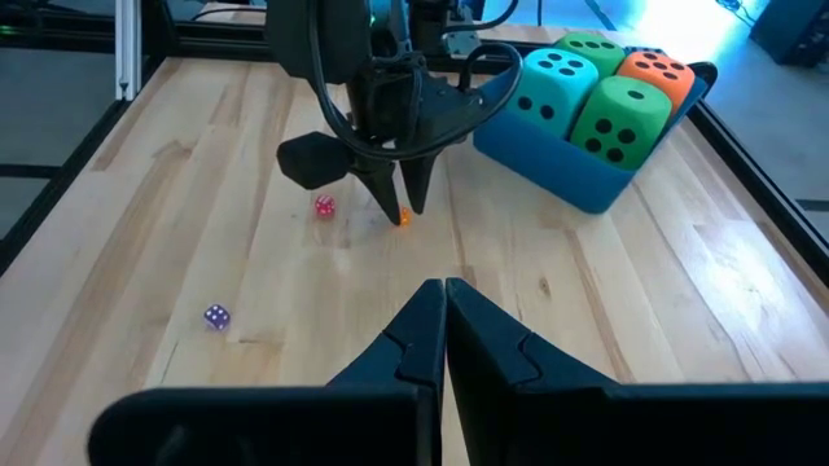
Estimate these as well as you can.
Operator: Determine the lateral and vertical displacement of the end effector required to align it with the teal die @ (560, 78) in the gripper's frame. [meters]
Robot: Right 0.145 m and up 0.051 m.
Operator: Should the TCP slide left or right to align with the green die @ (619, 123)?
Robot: Right.
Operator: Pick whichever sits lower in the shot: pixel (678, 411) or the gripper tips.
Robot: Pixel (678, 411).
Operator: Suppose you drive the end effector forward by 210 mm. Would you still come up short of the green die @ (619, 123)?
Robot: Yes.
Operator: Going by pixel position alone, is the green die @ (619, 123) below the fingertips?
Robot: No.
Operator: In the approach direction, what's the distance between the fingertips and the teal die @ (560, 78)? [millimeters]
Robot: 380 mm.
